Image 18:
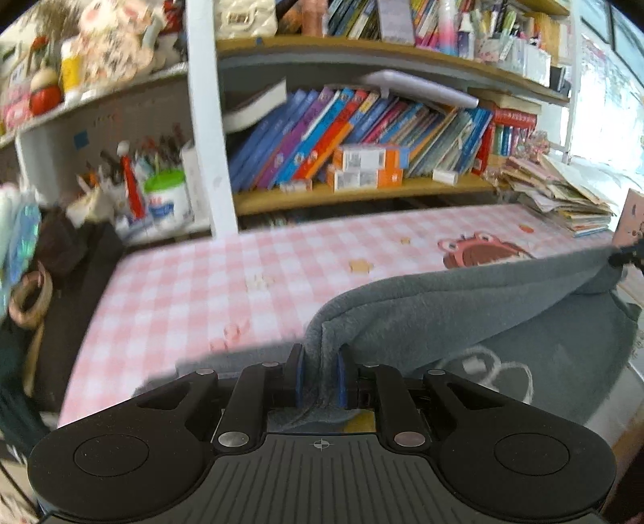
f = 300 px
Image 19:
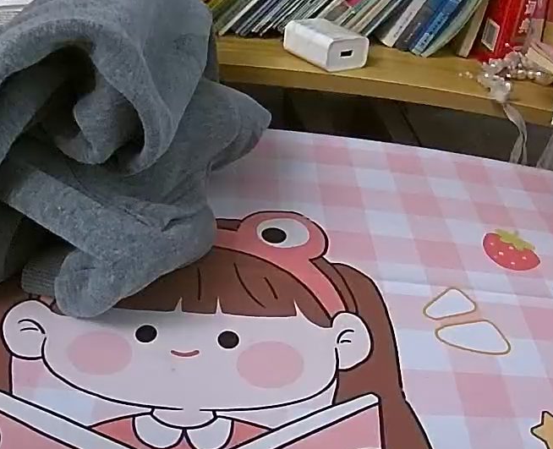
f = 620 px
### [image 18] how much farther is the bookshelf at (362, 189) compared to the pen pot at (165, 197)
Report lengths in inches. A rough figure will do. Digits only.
3

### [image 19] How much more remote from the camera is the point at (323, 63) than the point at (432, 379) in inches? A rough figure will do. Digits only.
7

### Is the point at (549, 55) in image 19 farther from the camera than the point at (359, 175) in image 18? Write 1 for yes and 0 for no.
0

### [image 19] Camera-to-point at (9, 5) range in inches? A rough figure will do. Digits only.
17

